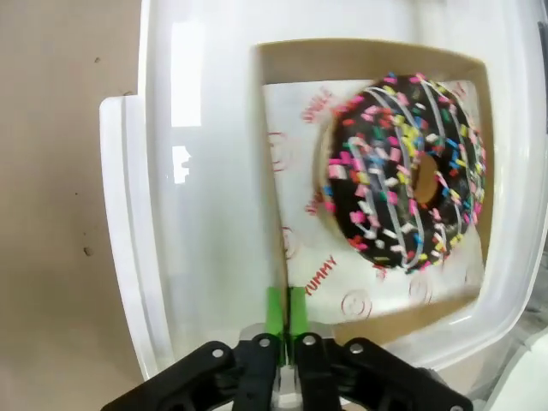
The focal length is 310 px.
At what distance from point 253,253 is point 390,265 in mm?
66

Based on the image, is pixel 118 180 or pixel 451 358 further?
pixel 451 358

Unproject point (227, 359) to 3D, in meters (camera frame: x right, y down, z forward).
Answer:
(-0.015, 0.048, 0.092)

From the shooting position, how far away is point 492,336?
199 mm

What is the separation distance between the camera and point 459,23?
14.7 cm

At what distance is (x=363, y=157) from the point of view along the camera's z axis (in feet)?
0.380

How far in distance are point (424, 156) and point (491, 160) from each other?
6.4cm

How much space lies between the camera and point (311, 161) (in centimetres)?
14.5

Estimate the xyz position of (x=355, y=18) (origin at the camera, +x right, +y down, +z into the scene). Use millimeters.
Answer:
(42, -100, 134)

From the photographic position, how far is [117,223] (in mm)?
115

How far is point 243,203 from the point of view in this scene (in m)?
0.144

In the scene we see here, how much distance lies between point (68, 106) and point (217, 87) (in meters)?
0.075

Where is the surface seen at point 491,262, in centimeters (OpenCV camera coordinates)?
(17.4, 4.0, 20.3)

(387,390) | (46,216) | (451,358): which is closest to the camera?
(387,390)

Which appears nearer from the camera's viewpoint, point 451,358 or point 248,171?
point 248,171

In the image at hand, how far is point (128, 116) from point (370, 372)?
125 mm

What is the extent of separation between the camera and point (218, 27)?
0.122 m

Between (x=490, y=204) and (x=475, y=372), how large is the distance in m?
0.224

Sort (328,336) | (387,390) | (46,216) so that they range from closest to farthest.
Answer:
(387,390), (328,336), (46,216)

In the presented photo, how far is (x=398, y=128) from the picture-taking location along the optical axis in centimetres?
11.3

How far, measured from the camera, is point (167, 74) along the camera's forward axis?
0.120 meters

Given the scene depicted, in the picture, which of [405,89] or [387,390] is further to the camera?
[405,89]

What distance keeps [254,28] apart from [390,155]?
8.4 centimetres
